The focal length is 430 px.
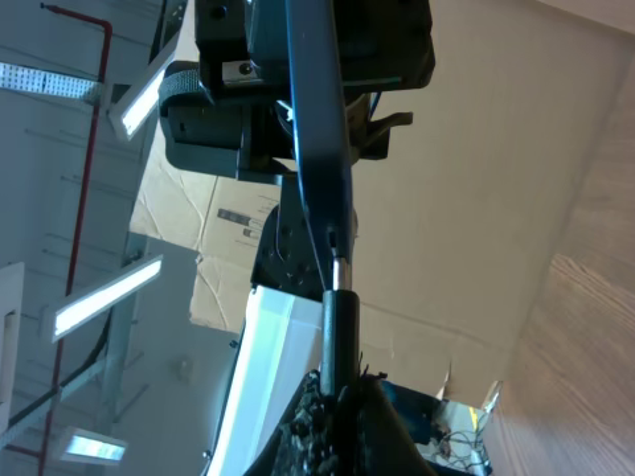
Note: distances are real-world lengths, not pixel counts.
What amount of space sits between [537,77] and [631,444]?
62.1 cm

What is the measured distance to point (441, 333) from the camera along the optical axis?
884 mm

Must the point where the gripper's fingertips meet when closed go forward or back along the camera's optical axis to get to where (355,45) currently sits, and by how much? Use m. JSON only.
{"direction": "forward", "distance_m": 0.067}

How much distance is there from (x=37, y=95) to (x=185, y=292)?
1972mm

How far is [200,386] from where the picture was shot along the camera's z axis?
14.045ft

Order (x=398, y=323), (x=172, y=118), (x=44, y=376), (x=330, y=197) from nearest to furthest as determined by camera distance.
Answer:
(x=330, y=197), (x=172, y=118), (x=398, y=323), (x=44, y=376)

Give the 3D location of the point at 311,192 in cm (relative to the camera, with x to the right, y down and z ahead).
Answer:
(-0.1, -0.8, 7.3)

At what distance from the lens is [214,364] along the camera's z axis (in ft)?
13.84

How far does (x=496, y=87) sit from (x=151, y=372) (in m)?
4.34

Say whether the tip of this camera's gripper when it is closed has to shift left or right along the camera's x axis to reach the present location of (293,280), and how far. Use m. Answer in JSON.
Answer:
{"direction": "left", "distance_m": 0.022}

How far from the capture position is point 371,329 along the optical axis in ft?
2.98

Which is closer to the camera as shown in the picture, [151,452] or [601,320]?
[601,320]

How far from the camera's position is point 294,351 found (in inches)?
11.14

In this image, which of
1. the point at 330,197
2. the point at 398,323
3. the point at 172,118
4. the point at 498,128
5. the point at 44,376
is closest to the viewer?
the point at 330,197

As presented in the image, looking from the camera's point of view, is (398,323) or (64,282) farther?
(64,282)

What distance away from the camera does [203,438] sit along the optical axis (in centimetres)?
435.4

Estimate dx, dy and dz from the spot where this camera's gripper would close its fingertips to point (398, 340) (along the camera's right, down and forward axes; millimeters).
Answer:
(167, 184, 808)

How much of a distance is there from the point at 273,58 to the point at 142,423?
16.329ft

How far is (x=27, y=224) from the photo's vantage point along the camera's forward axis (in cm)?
359.8

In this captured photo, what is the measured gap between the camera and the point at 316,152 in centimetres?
7.0

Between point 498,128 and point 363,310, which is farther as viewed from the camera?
point 363,310

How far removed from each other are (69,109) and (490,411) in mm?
3982

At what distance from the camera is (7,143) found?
3.33 metres

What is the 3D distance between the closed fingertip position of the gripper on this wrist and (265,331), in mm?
195

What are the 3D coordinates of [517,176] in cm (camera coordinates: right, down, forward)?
(39.0, -11.9, 80.3)

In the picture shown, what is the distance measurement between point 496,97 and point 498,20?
137 millimetres

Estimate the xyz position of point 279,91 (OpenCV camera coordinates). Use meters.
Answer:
(-0.017, -0.066, 0.194)
